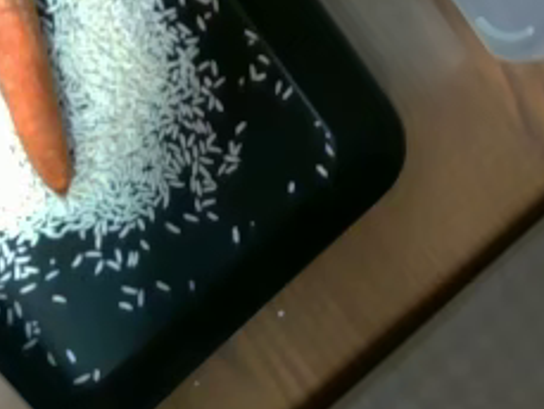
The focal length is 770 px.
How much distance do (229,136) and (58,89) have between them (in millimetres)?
76

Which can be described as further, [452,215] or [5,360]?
[452,215]

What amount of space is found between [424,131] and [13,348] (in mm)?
212

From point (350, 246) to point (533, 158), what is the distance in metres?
0.11

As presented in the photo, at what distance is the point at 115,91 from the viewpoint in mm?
318

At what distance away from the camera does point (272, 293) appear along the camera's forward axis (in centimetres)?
32.8

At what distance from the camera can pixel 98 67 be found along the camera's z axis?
0.32m

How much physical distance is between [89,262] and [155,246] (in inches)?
1.16

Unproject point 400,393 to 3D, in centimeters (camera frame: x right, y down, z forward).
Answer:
(5.8, 8.9, 37.1)

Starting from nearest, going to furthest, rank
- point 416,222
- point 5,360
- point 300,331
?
point 5,360, point 300,331, point 416,222

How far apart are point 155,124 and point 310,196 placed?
0.08 meters

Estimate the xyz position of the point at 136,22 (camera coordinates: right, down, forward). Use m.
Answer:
(-0.057, -0.076, 0.323)

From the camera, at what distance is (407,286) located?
37.6 cm

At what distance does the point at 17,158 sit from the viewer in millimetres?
301

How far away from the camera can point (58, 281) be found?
1.009 feet

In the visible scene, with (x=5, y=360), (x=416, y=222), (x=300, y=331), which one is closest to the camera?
(x=5, y=360)

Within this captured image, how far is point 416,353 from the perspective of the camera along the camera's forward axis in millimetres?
374

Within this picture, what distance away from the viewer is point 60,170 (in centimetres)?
29.8

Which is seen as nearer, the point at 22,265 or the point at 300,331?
the point at 22,265

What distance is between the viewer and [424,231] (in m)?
0.38

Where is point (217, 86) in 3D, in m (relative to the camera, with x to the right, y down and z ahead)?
(-0.025, -0.050, 0.337)

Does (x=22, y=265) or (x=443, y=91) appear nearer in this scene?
(x=22, y=265)

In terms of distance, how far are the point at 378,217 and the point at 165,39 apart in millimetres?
128
